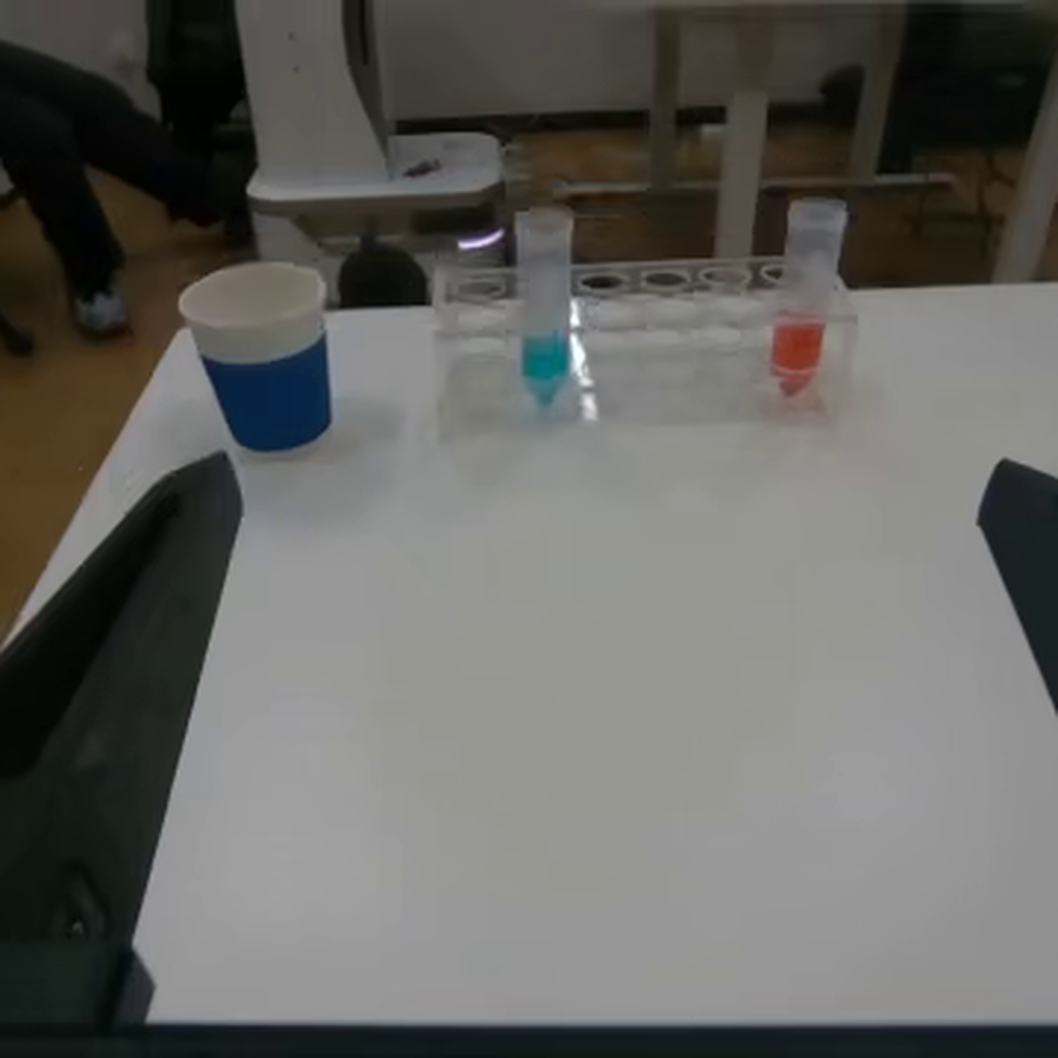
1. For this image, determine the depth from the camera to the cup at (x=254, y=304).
Approximately 53.6 cm
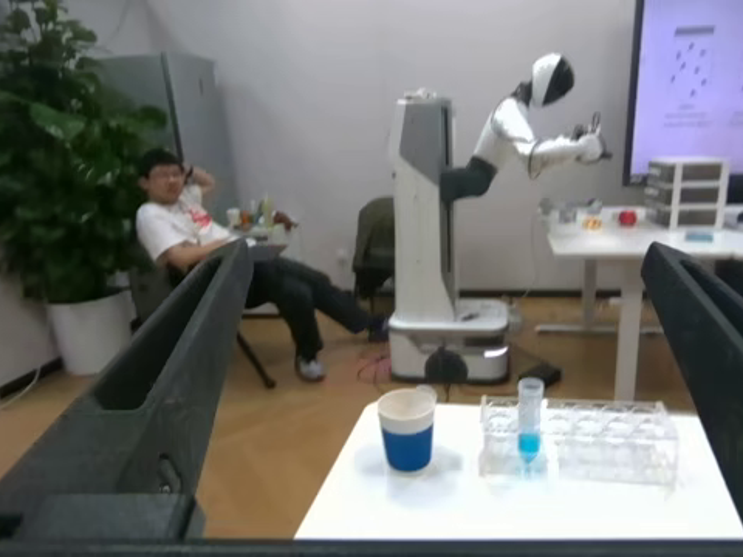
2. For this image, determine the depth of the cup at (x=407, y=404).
Approximately 66.9 cm
